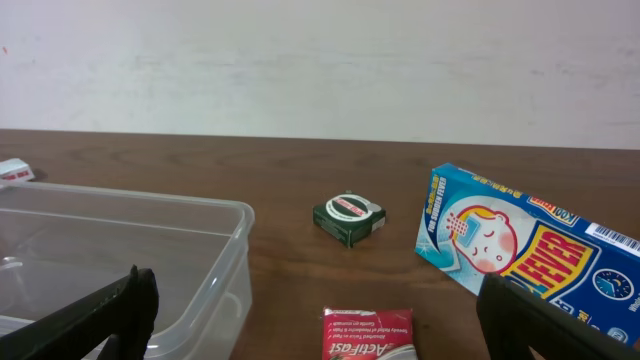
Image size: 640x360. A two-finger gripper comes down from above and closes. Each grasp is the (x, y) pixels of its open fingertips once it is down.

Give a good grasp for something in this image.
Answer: [[309, 216], [369, 241]]

